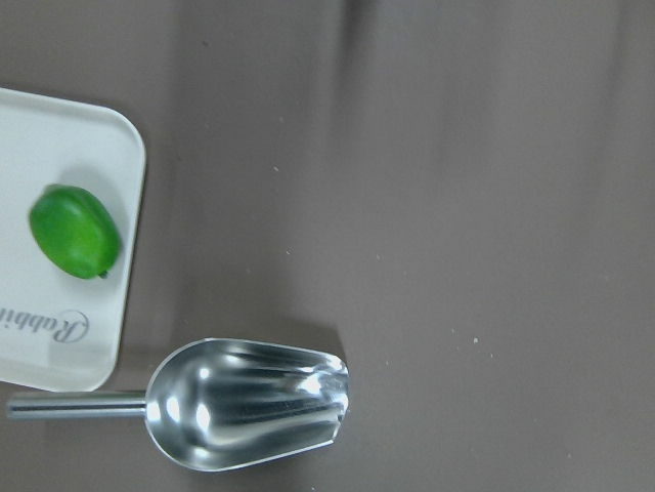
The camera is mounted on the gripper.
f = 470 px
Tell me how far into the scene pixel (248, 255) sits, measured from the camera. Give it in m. 0.368 m
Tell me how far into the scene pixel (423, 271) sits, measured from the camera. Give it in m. 0.366 m
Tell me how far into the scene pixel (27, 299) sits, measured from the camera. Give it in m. 0.372 m
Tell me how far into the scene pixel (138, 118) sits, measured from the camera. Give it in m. 0.360 m
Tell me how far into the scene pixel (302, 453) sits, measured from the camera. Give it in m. 0.380 m
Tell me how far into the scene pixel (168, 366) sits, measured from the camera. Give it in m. 0.330 m
